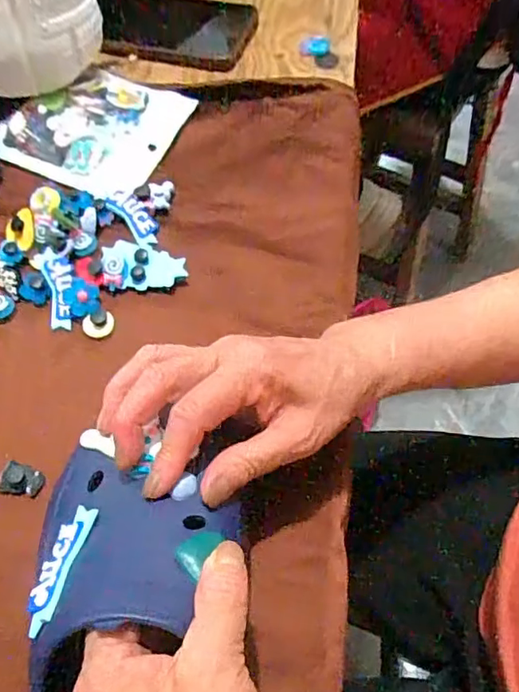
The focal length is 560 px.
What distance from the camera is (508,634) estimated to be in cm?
33.2

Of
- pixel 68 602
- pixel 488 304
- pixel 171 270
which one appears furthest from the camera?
pixel 171 270

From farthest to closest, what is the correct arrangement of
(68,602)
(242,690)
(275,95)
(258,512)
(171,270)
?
(275,95) → (171,270) → (258,512) → (68,602) → (242,690)

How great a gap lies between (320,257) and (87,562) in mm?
269

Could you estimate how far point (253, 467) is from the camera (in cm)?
26.5

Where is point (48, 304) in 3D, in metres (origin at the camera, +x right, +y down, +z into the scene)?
(-0.149, -0.023, 0.406)

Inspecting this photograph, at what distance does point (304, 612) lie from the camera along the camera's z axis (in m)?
0.283

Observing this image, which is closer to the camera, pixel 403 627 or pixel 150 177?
pixel 403 627

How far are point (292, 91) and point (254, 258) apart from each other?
0.170 metres

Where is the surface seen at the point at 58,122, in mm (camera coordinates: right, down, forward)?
(-158, -164, 487)

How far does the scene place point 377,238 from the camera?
109.1 cm

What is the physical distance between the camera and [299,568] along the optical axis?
0.295m

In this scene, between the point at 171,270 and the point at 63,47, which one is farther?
the point at 63,47

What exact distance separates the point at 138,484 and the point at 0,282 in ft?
0.708

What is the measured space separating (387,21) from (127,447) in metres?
0.639

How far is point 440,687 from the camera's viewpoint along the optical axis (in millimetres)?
379

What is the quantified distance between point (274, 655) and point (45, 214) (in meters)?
0.340

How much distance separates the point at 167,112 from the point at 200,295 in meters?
0.174

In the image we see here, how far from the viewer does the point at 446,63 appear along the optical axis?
2.494ft

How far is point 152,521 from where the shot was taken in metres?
0.252

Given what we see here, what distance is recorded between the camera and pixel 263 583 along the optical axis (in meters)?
0.285

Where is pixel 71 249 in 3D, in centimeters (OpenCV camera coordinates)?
(-13.5, -6.2, 42.2)
